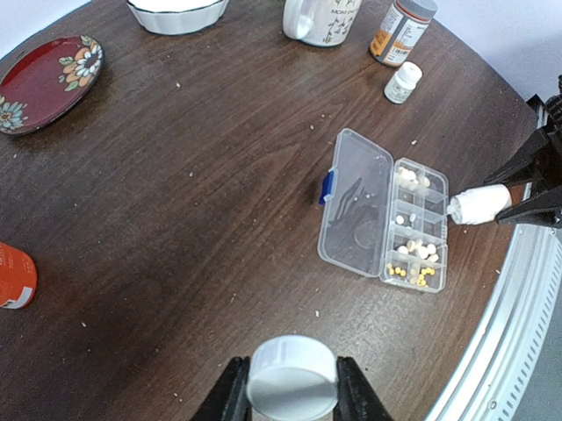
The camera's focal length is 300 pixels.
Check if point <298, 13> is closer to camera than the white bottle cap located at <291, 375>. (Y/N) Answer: N
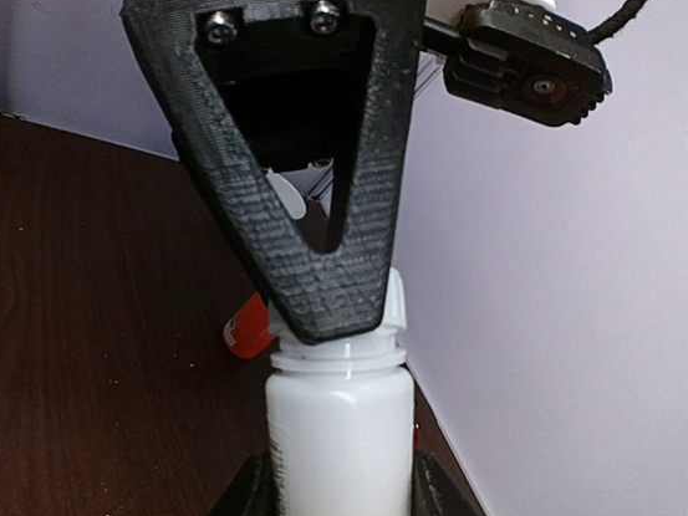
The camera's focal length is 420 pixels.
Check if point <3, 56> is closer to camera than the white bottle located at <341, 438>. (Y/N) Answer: N
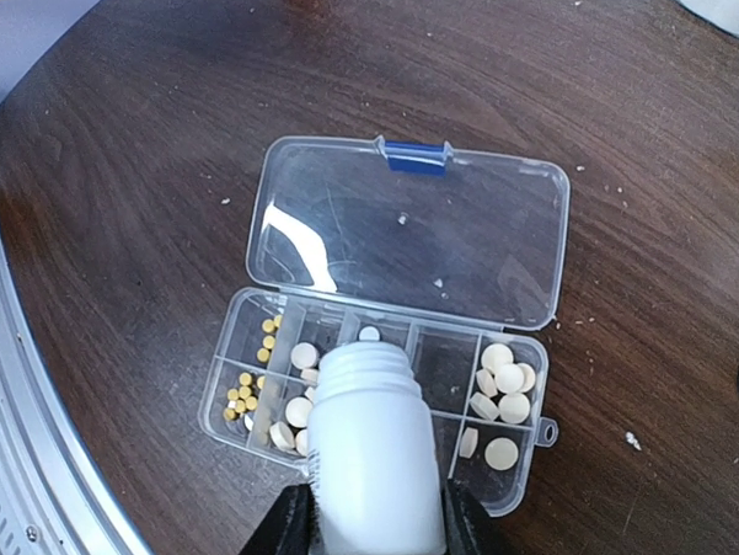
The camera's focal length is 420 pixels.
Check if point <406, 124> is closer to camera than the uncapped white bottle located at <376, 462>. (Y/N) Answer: N
